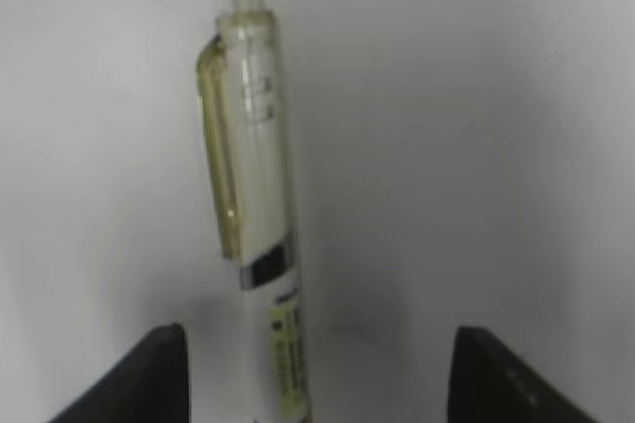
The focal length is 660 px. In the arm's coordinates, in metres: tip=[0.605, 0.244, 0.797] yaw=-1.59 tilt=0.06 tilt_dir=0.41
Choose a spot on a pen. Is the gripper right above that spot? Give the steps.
Pen: pixel (263, 249)
Going straight down, the gripper lands at: (316, 320)
Offset right in the image: about -0.010 m
Offset up in the image: about 0.018 m
Image right, in the arm's axes = (cos(yaw), sin(yaw)) = (cos(-1.59), sin(-1.59)) = (-0.019, -1.000)
Image up, in the arm's axes = (-sin(yaw), cos(yaw)) = (1.000, -0.019)
Move = offset right * image right + offset up * image up = -0.010 * (-0.019, -1.000) + 0.018 * (1.000, -0.019) = (0.018, 0.010) m
New position = tip + move = (0.605, 0.244) + (0.018, 0.010) = (0.623, 0.254) m
Distance to move = sqrt(0.018^2 + 0.010^2) = 0.021 m
Lined up (within 0.02 m)? 0.021 >= 0.02, so no
